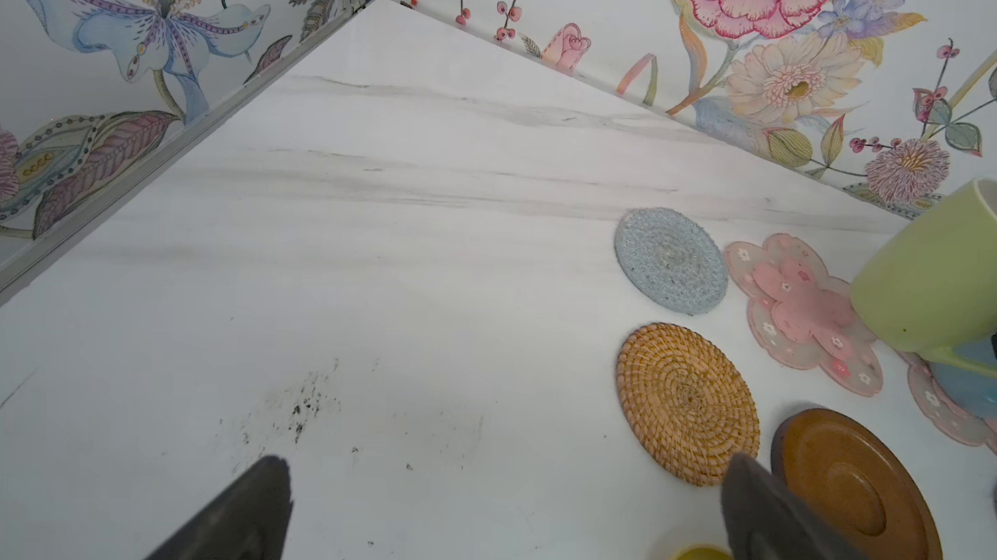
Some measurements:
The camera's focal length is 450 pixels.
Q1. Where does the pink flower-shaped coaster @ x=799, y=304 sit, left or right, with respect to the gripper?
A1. right

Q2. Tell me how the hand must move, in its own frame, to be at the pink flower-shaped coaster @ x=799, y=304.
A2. right: 10.6 in; down: 6.0 in; forward: 10.6 in

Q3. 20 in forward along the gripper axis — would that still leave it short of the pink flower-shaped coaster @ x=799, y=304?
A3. no

